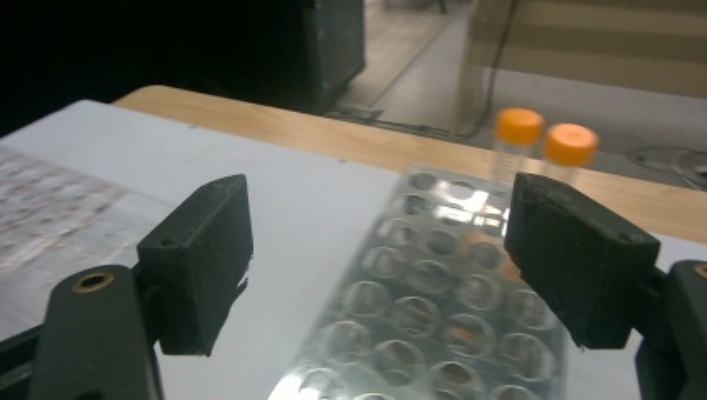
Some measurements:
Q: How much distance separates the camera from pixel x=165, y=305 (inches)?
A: The camera is 2.7 in from pixel x=165, y=305.
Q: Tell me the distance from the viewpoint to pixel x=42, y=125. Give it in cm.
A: 45.0 cm, roughly.
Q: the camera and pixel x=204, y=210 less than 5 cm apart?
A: no
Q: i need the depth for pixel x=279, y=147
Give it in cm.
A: Looks like 39.8 cm.
